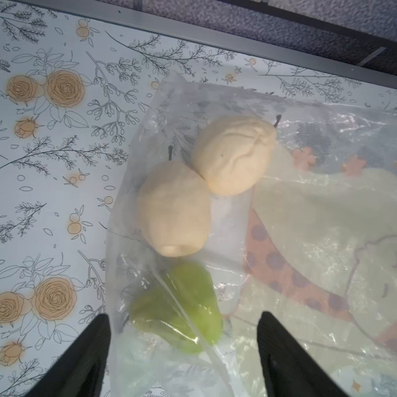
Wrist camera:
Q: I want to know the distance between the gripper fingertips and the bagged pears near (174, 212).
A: 0.094 m.
